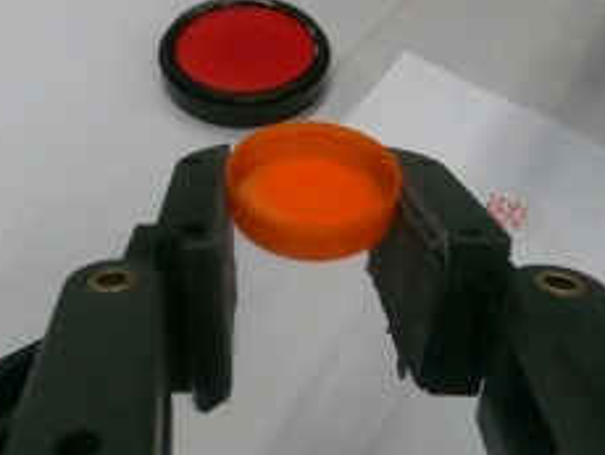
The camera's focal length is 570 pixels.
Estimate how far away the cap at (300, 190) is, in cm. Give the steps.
Actual span: about 2.5 cm
Edges: (230, 190), (401, 190)
Apparent span = 401 - 230 = 171 px
Distance from the camera = focal length * actual span / apparent span = 570 * 2.5 / 171 = 8.3 cm
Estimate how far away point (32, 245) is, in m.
0.190
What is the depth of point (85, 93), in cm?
23.2
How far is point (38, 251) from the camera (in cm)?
18.9
